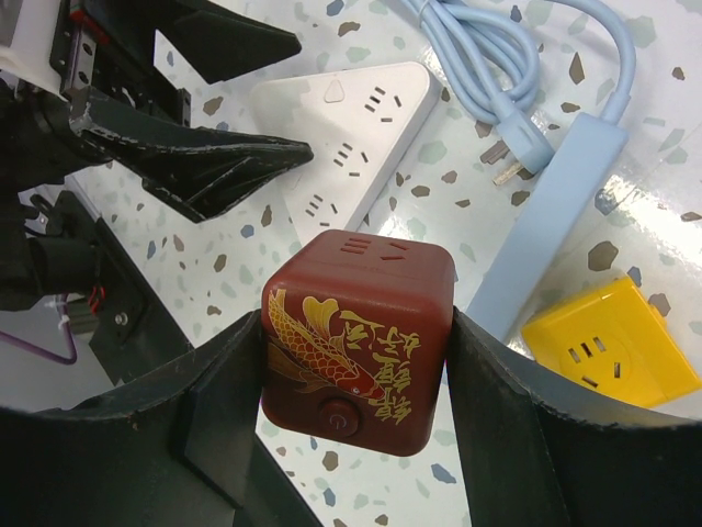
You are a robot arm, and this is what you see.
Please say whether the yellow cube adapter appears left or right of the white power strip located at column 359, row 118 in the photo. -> Right.
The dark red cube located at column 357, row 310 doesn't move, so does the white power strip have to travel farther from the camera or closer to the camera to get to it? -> Closer.
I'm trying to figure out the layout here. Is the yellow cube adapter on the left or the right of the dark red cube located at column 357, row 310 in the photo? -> Right.
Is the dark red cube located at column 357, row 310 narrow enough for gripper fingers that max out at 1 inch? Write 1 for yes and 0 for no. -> 0
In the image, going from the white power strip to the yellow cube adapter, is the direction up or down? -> Down.
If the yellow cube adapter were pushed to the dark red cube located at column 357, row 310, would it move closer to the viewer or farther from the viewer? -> Closer.
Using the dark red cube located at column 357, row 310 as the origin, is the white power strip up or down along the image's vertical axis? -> Up.
